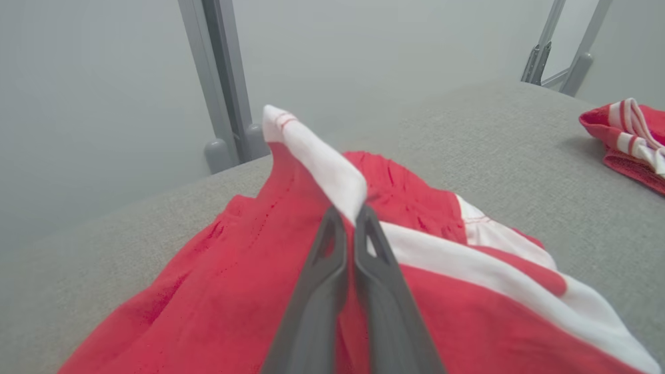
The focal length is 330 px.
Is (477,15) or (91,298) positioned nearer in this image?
(91,298)

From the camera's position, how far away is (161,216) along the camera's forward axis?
25.4 cm

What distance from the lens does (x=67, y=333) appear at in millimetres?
176

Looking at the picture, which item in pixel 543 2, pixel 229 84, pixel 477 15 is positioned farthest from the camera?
pixel 543 2

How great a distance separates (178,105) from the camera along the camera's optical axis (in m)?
0.487

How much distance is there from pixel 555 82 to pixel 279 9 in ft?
3.023

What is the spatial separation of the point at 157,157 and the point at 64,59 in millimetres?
165

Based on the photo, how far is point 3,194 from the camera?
16.09 inches

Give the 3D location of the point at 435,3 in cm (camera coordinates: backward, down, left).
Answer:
(-66.1, -38.1, -21.4)

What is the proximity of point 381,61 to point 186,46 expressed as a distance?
0.371 metres

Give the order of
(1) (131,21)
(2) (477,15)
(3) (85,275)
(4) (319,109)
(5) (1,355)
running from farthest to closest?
(2) (477,15) > (4) (319,109) > (1) (131,21) > (3) (85,275) > (5) (1,355)

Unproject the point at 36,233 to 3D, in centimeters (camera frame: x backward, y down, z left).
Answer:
(-45.1, 6.3, 39.7)

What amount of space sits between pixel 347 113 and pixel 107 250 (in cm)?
53.8

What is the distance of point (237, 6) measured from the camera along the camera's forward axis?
0.476m

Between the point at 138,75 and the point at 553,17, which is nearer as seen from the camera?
the point at 138,75

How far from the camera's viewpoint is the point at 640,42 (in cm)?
73.3

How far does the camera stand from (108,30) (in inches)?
15.66

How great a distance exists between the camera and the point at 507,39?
0.855 meters

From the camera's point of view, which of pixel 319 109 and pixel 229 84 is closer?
pixel 229 84

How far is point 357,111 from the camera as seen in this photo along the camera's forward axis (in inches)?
27.82

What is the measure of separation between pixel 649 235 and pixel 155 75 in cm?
55.6

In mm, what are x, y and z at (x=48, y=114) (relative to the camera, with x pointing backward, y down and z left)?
(-400, -86, 336)

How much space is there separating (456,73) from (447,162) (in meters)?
0.613
